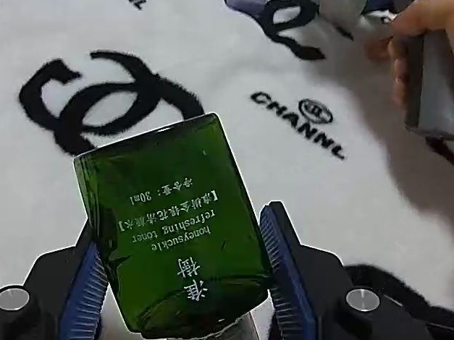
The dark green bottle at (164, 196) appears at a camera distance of 9.8 centimetres.
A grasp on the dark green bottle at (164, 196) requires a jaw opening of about 3.7 centimetres.
